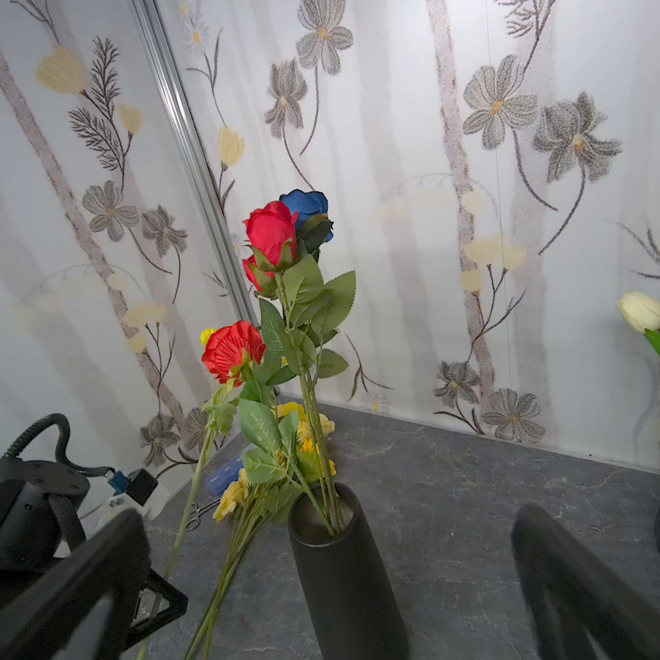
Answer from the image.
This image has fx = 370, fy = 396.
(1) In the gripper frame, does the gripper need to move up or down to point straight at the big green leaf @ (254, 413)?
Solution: down
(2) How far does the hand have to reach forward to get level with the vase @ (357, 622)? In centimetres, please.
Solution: 13.3
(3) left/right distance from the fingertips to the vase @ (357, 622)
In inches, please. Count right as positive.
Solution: 1.2
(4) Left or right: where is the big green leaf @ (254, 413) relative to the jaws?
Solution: left
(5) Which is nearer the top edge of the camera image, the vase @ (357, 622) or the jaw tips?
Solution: the jaw tips
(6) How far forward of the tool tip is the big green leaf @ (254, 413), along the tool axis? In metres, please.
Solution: 0.250
